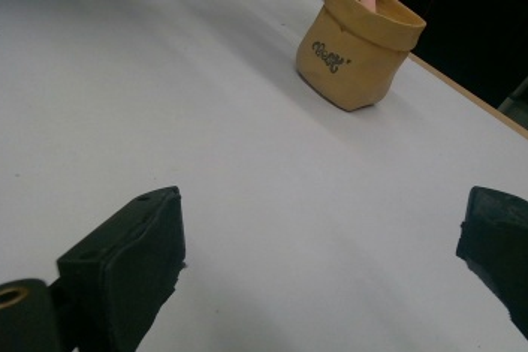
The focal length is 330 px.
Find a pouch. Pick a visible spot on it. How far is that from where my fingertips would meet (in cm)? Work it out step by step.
Where the fingertips would meet: pixel (321, 198), depth ~ 11.2 cm
Pouch: pixel (358, 57), depth ~ 24.1 cm
Forward = object depth - fingertip depth = 24.1 - 11.2 = 12.9 cm
Right of the fingertips ~ 3.8 cm
Down from the fingertips ~ -9.7 cm
Straight-line distance = sqrt(forward**2 + right**2 + down**2) = sqrt(12.9**2 + 3.8**2 + (-9.7)**2) = 16.6 cm
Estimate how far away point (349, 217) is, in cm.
18.5
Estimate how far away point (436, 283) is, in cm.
17.1
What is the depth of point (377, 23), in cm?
22.3
